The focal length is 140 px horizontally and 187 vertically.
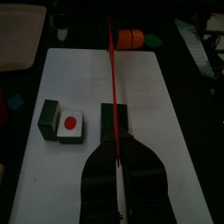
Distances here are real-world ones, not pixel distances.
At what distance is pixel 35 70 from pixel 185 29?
2.141 ft

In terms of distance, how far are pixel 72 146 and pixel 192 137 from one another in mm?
206

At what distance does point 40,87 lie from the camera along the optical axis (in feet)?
0.886

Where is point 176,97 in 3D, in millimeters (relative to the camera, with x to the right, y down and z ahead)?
(133, -23, 281)

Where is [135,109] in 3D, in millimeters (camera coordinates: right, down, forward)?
(43, -3, 258)

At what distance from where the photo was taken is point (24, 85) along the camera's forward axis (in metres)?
0.272

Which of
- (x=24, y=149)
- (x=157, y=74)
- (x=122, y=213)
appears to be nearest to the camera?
(x=122, y=213)

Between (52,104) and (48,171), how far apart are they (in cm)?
7.5

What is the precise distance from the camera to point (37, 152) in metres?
0.204

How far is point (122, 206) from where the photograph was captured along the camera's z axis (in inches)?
6.89

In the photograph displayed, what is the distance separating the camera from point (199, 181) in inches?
7.78

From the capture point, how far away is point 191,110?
0.870ft

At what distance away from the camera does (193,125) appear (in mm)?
247

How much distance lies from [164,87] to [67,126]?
21.0cm

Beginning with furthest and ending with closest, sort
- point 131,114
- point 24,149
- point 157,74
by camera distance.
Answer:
point 157,74 > point 131,114 > point 24,149

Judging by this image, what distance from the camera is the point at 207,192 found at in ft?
0.626

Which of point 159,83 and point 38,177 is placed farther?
point 159,83

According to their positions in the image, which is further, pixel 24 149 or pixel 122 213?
pixel 24 149

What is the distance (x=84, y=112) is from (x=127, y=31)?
195mm

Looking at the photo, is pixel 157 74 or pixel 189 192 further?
pixel 157 74

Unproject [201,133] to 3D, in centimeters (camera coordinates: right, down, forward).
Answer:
(16.0, 2.9, 24.0)

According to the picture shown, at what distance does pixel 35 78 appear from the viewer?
283mm

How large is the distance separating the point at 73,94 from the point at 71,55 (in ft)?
0.327
